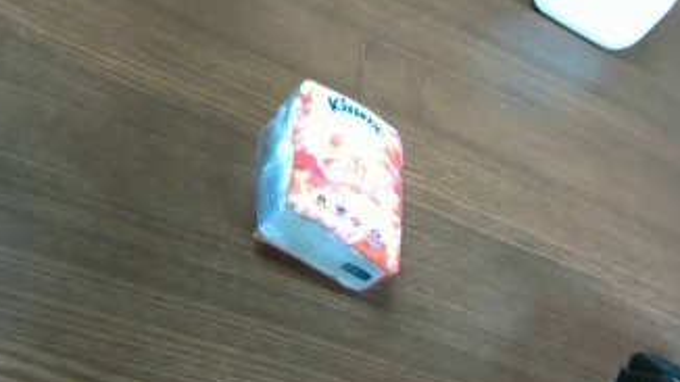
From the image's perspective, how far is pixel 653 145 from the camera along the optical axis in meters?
0.462

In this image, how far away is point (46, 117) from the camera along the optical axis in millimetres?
245

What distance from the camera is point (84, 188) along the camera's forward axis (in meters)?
0.238

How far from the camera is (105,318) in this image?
21.8 centimetres

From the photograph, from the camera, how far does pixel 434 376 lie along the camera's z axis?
0.896 ft

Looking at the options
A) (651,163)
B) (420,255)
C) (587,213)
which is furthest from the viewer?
(651,163)

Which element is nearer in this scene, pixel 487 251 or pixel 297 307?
pixel 297 307

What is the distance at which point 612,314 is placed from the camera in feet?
1.142

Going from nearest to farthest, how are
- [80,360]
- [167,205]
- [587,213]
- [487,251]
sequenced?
1. [80,360]
2. [167,205]
3. [487,251]
4. [587,213]

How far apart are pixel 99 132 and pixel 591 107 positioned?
12.71 inches

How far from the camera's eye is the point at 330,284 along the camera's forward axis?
0.890ft

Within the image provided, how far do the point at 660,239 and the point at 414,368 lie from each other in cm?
20.7

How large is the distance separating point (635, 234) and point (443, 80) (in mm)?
136

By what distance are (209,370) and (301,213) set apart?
6.2 cm

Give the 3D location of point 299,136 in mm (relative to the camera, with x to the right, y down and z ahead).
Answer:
(-16, -21, 262)

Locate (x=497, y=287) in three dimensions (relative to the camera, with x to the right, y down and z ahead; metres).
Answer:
(0.070, 0.043, 0.317)

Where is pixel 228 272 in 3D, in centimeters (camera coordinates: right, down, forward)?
(-4.2, 3.0, 25.1)

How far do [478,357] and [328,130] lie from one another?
113 millimetres

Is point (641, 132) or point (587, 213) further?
point (641, 132)

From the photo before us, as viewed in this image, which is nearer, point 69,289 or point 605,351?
point 69,289

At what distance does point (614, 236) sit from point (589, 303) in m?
0.057

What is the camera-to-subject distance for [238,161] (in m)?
0.281

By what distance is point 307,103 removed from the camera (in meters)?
0.273
